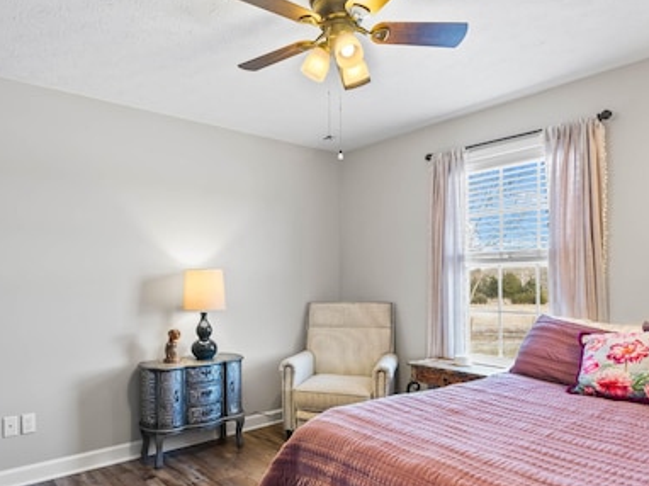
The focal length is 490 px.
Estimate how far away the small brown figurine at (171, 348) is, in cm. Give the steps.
Edge pixels: (173, 328), (170, 363)
True span ~ 25.6 cm
Span in pixels = sqrt((173 - 170)**2 + (363 - 328)**2) = 35 px
Distance = focal length * true span / span in pixels = 490 * 25.6 / 35 = 358.4 cm
